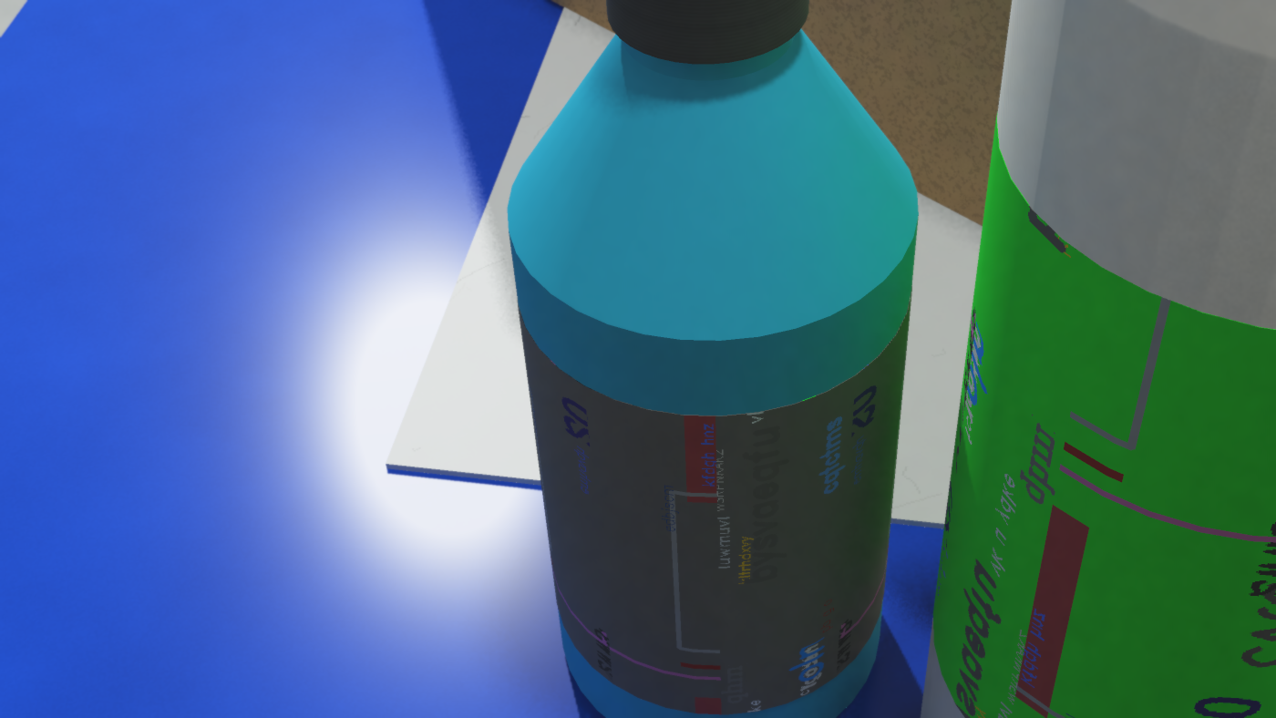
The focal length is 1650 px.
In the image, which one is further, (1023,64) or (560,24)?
(560,24)

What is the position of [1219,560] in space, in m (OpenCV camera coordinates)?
(0.078, 0.027, 0.221)

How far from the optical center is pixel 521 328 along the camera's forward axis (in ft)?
0.919

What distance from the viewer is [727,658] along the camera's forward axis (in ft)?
0.989

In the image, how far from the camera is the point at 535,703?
33.8 centimetres

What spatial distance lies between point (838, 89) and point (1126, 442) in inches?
2.87

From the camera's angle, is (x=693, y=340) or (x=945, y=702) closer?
(x=693, y=340)

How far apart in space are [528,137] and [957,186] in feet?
0.406

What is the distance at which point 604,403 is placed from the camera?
263 mm

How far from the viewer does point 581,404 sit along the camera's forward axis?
0.268 m

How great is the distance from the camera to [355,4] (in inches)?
21.03

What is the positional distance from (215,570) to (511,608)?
0.068 meters

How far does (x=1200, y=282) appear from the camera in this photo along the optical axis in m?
0.192

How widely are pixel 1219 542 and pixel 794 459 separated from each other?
0.072 m

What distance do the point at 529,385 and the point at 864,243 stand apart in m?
0.068

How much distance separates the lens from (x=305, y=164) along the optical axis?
473 millimetres

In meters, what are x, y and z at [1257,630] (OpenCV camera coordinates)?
(0.086, 0.038, 0.229)

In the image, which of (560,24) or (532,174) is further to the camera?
(560,24)

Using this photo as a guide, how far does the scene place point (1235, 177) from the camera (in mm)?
181

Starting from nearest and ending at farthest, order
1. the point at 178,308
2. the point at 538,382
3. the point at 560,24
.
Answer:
1. the point at 538,382
2. the point at 178,308
3. the point at 560,24

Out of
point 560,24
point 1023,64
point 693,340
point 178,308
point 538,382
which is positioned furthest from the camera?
point 560,24

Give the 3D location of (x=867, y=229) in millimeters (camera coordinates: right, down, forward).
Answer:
(35, -20, 252)

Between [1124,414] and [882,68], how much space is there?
0.776 feet
